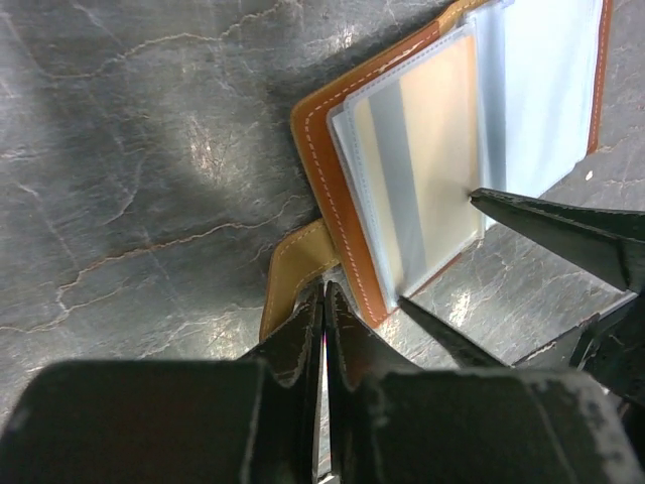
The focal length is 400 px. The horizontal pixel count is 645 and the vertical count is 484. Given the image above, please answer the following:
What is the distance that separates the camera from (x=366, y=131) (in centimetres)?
11.9

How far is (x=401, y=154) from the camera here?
0.436 ft

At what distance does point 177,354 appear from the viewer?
0.129m

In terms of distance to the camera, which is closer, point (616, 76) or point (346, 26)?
point (346, 26)

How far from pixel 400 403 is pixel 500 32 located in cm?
14.9

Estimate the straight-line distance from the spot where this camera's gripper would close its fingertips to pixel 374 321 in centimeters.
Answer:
3.0

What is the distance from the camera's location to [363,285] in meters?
0.151

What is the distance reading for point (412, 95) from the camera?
0.125 meters

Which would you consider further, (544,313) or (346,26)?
(544,313)

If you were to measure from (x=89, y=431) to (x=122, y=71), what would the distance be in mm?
83

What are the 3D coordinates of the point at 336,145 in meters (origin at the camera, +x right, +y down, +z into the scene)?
(0.002, -0.029, 0.116)

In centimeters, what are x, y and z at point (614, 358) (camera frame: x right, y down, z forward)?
(11.3, 4.5, 15.4)

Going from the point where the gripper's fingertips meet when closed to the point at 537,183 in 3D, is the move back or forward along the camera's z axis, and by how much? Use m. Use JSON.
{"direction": "forward", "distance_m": 0.047}

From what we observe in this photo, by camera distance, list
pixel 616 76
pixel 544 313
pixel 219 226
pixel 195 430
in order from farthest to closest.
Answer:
pixel 544 313, pixel 616 76, pixel 219 226, pixel 195 430

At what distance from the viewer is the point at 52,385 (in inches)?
1.28

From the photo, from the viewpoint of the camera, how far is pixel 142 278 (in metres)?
0.111

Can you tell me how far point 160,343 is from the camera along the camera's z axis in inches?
4.84

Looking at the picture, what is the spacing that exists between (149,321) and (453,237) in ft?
0.407

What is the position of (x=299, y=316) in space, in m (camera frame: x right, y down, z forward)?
(-0.008, 0.020, 0.109)

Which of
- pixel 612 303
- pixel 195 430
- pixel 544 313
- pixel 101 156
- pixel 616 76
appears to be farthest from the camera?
pixel 612 303

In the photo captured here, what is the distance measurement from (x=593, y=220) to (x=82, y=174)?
151 mm

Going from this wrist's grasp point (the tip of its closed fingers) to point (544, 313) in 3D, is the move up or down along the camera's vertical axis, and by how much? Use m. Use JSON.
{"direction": "down", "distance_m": 0.033}

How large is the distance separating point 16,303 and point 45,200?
28 mm

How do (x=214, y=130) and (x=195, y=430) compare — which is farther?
(x=214, y=130)

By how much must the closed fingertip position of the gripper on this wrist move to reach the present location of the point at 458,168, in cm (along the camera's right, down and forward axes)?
(5.3, -4.9, 0.6)

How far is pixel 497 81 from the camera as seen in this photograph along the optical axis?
14.8 cm

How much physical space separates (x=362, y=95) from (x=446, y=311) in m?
0.138
